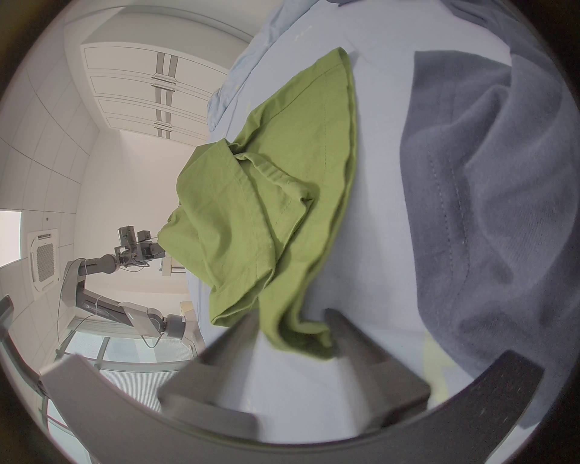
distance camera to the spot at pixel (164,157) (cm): 187
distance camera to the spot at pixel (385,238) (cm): 6
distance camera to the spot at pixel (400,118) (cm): 6
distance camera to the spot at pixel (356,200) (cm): 8
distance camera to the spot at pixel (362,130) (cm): 7
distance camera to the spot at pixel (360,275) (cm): 7
